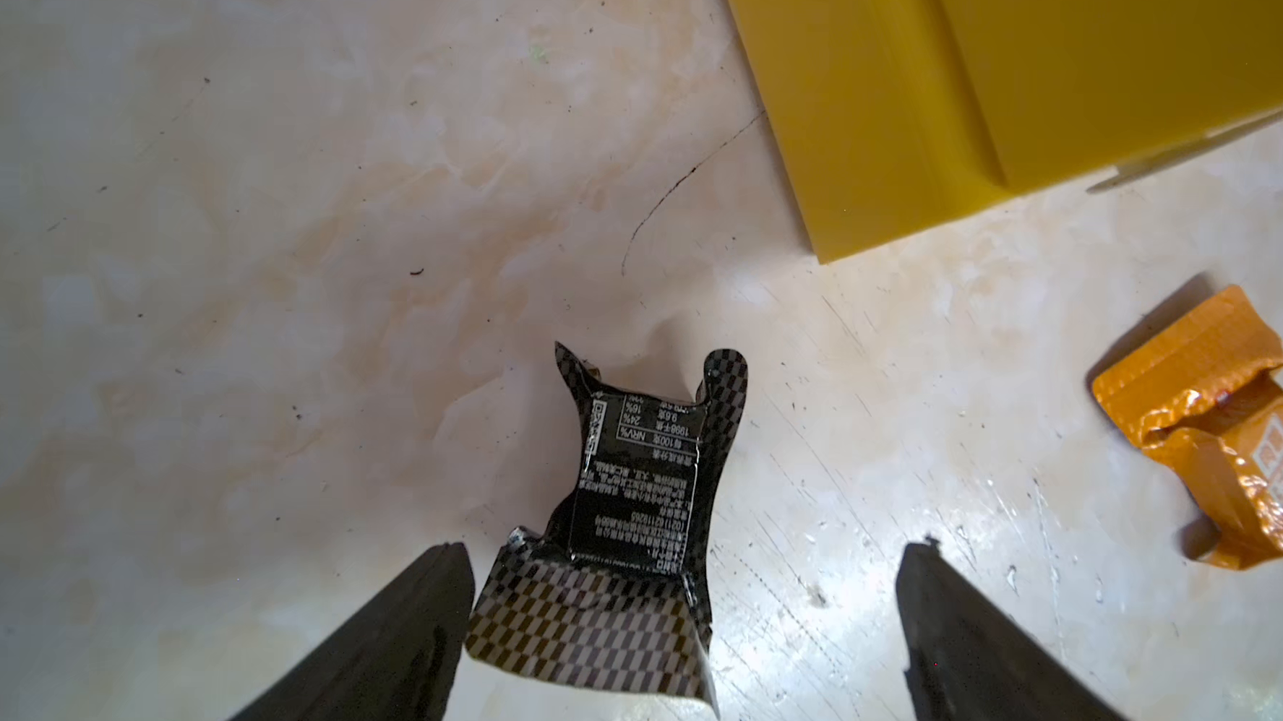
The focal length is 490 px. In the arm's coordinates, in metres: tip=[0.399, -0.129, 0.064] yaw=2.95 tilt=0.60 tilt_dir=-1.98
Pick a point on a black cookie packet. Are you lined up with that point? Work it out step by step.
Black cookie packet: pixel (592, 609)
Where the gripper would land if lowered straight down: (654, 518)
Gap right in the picture ≈ -0.017 m
Gap up in the picture ≈ -0.020 m
Picture right, in the arm's axes = (cos(yaw), sin(yaw)) = (cos(2.95), sin(2.95)) = (-0.982, 0.190)
Picture up, in the arm's axes = (-sin(yaw), cos(yaw)) = (-0.190, -0.982)
Move = gap right × picture right + gap up × picture up = -0.017 × (-0.982, 0.190) + (-0.020) × (-0.190, -0.982) = (0.020, 0.016) m
Goal = tip + move = (0.399, -0.129) + (0.020, 0.016) = (0.419, -0.113) m
Distance to move = √(0.020² + 0.016²) = 0.026 m
Lined up (within 0.02 m)? 0.026 ≥ 0.02, so no
